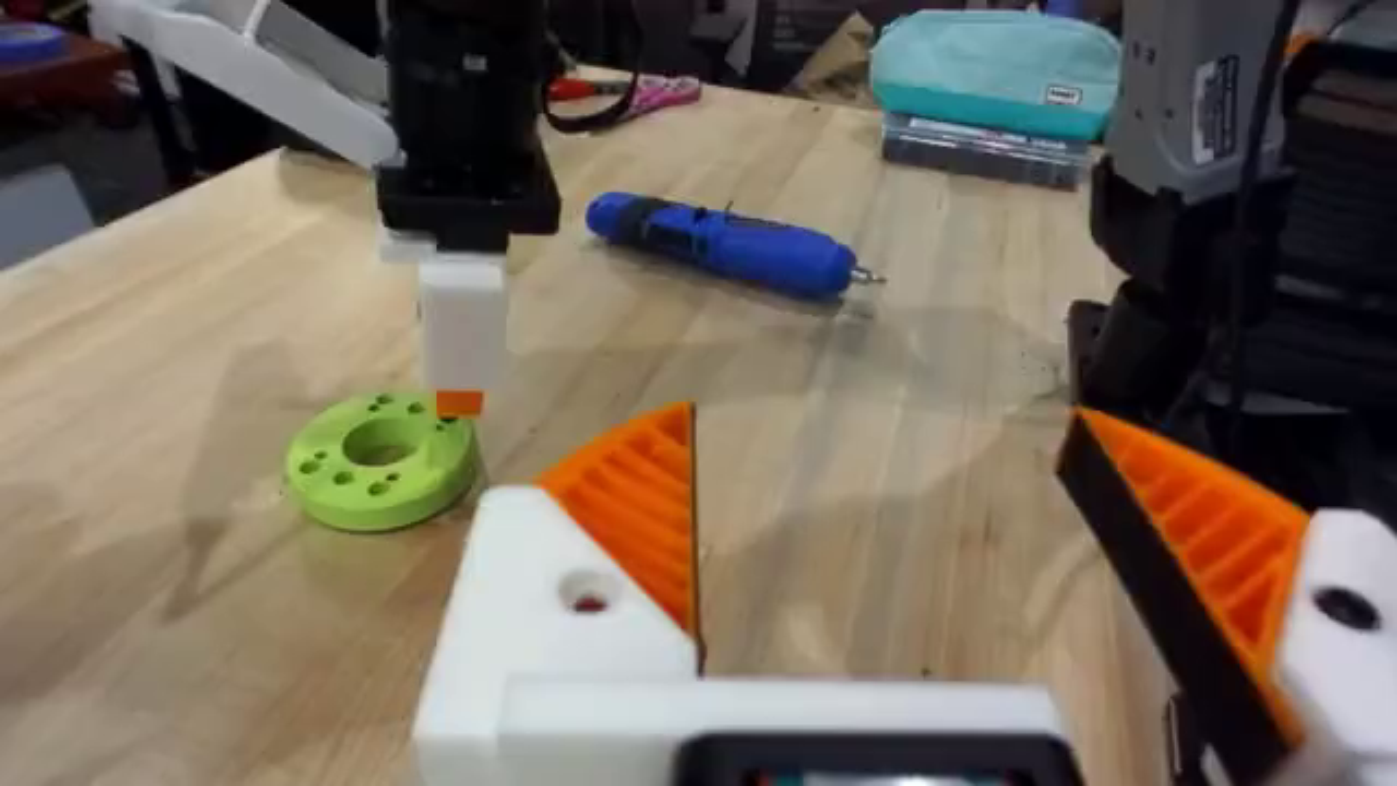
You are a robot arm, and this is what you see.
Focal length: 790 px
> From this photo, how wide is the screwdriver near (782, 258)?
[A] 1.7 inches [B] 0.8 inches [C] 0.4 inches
[A]
